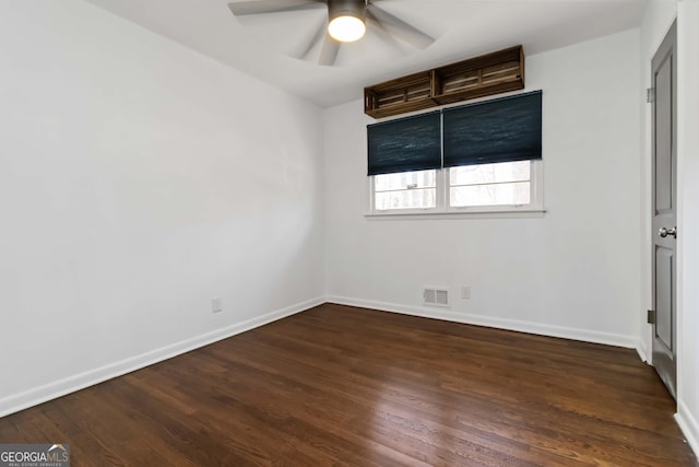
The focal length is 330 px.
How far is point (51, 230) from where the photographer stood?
2.05 meters

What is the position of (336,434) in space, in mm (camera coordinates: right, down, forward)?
(-62, 996, 1627)

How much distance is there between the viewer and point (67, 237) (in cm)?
212

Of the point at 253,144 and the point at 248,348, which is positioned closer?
the point at 248,348

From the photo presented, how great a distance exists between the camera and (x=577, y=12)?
2.38 metres

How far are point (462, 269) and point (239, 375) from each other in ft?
7.60

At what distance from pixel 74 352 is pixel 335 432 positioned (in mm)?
1814

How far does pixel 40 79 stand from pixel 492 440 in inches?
128

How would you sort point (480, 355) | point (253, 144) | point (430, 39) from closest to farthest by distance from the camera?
point (430, 39) → point (480, 355) → point (253, 144)

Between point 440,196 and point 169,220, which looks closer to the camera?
point 169,220

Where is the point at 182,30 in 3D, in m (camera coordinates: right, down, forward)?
(-1.28, -1.56, 2.52)

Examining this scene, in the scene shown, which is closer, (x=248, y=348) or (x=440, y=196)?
(x=248, y=348)

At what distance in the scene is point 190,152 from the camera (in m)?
2.83

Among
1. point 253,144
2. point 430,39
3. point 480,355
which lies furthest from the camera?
point 253,144

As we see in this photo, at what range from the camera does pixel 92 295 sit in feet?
7.34

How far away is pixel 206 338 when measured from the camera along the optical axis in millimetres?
2934

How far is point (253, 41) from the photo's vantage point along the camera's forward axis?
2666 millimetres

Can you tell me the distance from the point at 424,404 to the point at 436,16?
2593mm

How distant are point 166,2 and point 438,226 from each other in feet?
9.71

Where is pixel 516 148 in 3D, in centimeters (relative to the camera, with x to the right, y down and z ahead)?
(155, -79, 306)

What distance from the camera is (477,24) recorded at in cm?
250

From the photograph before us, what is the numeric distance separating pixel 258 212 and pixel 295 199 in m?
0.61

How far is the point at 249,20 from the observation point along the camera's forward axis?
1896mm
